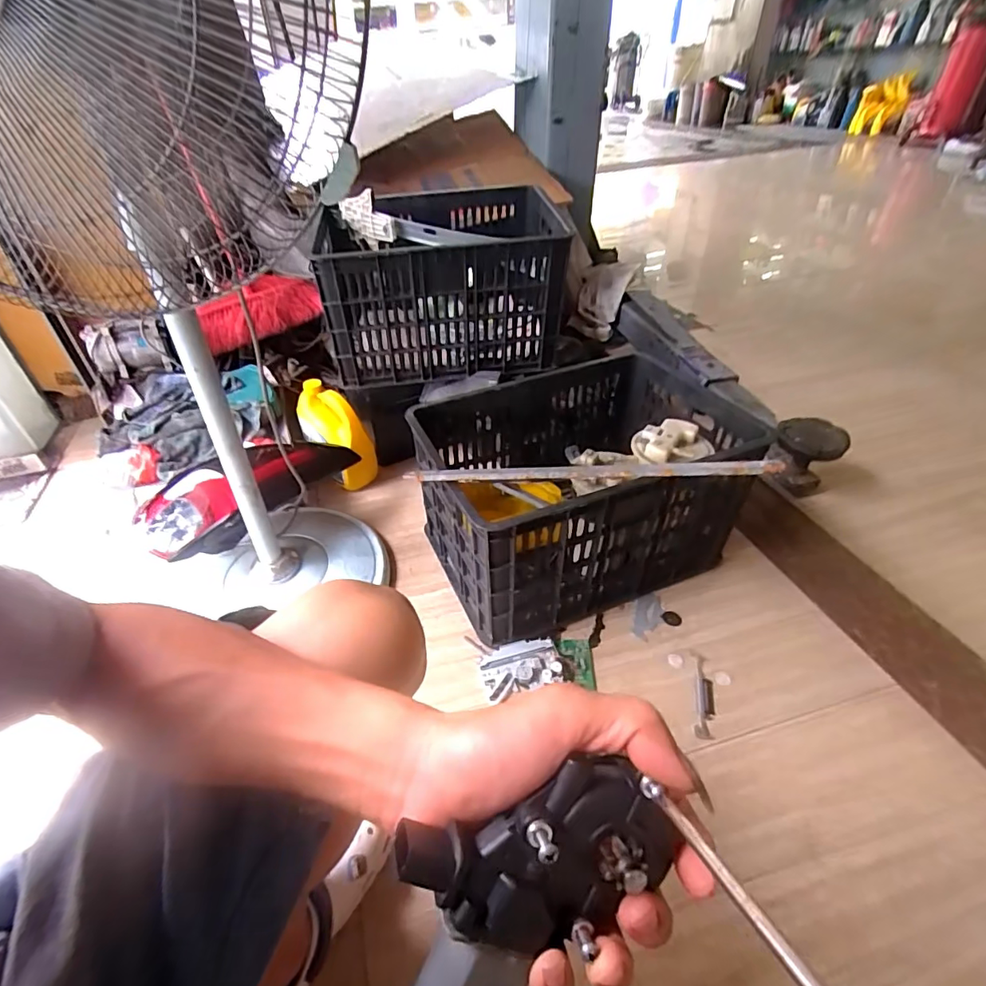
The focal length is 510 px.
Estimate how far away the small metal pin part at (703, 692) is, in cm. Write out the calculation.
Endpoints: (703, 657), (702, 740)
Physical size ≈ 11.9 cm
Size in the image = √((703 − 702)² + (740 − 657)²) = 83 px
Distance from the camera = focal length × physical size / size in the image = 510 × 11.9 / 83 = 73.1 cm
